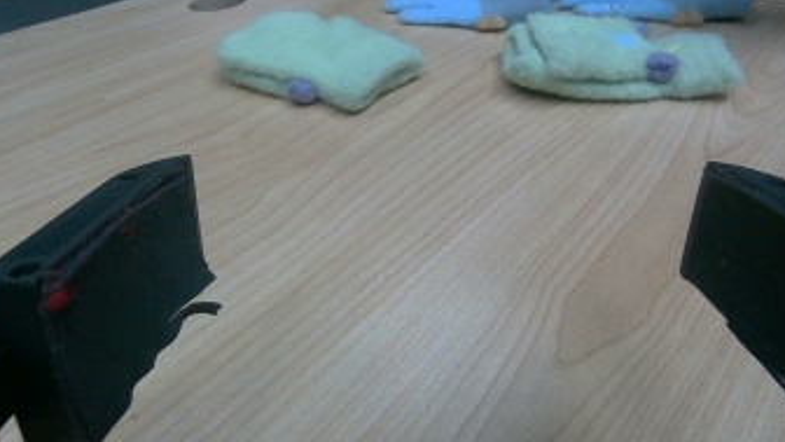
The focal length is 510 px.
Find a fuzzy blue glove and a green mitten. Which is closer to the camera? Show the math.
Fuzzy blue glove: pixel (461, 3), depth: about 36.8 cm
Green mitten: pixel (302, 57), depth: about 28.3 cm
Compare the depths: 28.3 < 36.8
Closer: green mitten
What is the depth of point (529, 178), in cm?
21.2
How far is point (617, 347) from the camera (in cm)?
14.6
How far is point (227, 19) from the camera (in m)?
0.399
